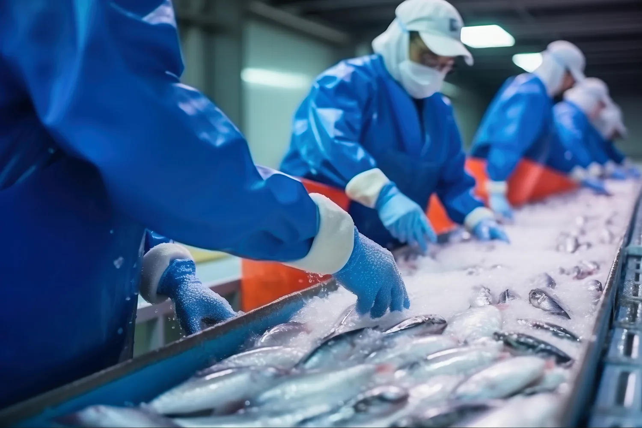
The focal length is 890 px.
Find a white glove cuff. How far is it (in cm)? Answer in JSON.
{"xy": [328, 239], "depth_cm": 148.6}
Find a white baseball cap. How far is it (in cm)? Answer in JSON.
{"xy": [569, 57], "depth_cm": 372.3}
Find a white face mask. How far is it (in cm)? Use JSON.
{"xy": [420, 79], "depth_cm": 230.9}
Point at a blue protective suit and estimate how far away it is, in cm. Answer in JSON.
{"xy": [378, 139], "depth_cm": 228.3}
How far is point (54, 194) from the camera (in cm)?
139.6
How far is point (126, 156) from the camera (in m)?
1.300
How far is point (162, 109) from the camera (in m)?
1.311
